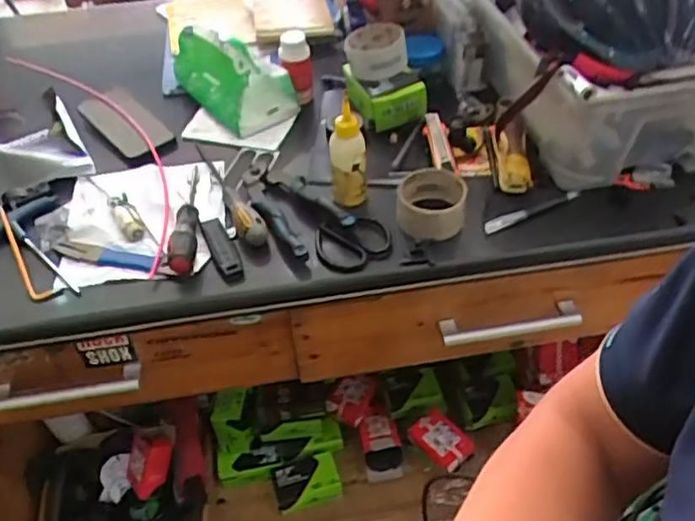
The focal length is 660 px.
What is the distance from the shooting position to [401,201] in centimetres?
77.3

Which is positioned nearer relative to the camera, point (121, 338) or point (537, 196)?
point (121, 338)

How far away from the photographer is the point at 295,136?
103.9cm

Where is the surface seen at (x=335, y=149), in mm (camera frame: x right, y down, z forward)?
(-15, -134, 797)

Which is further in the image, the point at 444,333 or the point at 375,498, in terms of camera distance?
the point at 375,498

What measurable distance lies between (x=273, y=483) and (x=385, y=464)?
0.239 metres

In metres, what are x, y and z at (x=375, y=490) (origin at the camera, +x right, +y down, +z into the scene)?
(0.059, 0.481, 1.378)

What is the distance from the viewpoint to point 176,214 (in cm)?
82.1

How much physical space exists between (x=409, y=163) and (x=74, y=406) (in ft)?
1.823

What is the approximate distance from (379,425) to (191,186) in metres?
0.764

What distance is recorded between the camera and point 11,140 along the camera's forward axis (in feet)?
3.045

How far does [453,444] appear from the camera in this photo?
4.388 feet

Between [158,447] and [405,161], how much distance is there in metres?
0.698

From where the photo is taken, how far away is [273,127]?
3.190ft

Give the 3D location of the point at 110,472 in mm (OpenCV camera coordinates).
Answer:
(-471, 422, 1310)

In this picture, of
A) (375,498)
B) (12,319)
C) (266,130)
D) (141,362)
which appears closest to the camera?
(12,319)

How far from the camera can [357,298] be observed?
0.804 m

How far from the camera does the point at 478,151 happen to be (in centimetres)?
93.3

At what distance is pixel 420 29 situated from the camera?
3.375 ft

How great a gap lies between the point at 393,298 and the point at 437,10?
51.1 cm

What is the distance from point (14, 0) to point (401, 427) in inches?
78.78

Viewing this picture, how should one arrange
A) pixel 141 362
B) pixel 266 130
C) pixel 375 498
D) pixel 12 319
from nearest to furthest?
1. pixel 12 319
2. pixel 141 362
3. pixel 266 130
4. pixel 375 498
